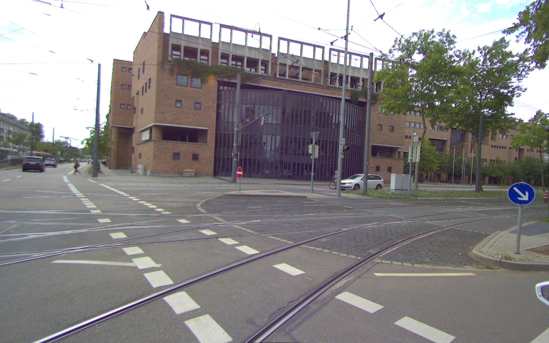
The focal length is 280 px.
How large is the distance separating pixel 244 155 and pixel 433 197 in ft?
88.8

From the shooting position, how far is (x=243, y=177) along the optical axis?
38.2 m

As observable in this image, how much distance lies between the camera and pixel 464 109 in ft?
89.8

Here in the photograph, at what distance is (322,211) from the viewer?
10747 millimetres

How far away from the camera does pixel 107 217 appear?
7.83 m

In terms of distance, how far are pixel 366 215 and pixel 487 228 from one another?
360 centimetres

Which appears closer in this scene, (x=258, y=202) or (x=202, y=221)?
(x=202, y=221)

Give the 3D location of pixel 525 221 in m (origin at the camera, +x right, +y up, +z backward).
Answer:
(9.02, -1.67, -10.21)

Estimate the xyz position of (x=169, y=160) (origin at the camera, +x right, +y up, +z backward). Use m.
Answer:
(-13.87, 1.65, -36.63)

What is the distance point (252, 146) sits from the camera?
148 ft

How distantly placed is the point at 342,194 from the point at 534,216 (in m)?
8.92

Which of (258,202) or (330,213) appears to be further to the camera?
(258,202)

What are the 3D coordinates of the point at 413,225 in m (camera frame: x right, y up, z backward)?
(4.19, -1.51, -8.59)

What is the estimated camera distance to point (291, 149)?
127 ft

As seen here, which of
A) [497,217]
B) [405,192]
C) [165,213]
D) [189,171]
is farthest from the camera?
[189,171]

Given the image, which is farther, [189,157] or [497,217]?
[189,157]

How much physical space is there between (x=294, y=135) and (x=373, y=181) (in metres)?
16.4

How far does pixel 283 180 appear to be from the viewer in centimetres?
3643

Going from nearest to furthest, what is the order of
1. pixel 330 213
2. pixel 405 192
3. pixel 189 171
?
pixel 330 213, pixel 405 192, pixel 189 171

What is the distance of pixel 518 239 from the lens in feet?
21.5

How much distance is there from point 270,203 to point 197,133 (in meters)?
30.4

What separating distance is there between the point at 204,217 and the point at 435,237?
20.4 ft

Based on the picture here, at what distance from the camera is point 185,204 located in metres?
10.9
